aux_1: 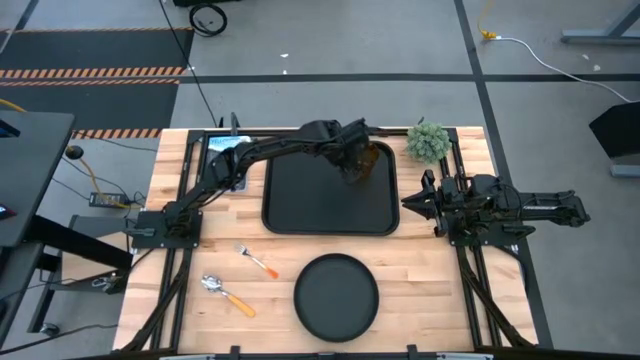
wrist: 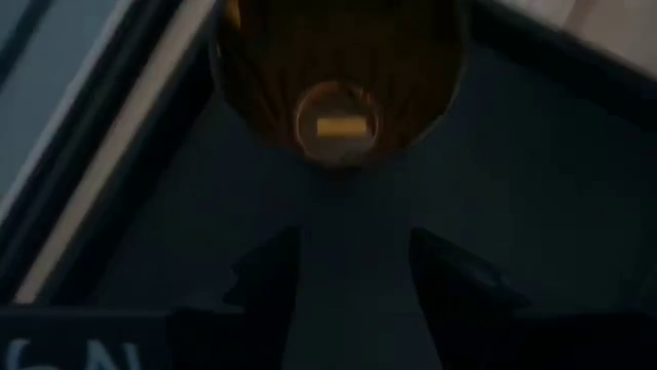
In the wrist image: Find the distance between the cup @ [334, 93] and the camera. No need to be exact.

About 0.20 metres.

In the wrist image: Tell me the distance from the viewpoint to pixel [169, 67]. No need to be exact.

About 0.21 metres.

